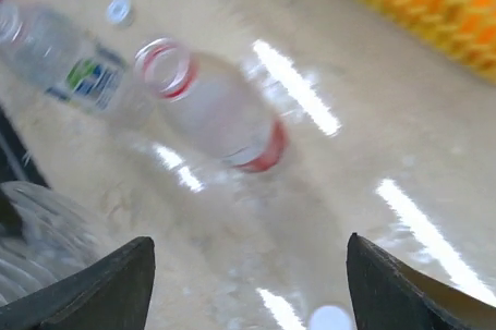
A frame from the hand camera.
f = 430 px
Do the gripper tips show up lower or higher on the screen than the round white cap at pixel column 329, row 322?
Higher

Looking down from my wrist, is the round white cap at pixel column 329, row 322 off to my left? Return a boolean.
False

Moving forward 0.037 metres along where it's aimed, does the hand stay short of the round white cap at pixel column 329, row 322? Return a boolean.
True

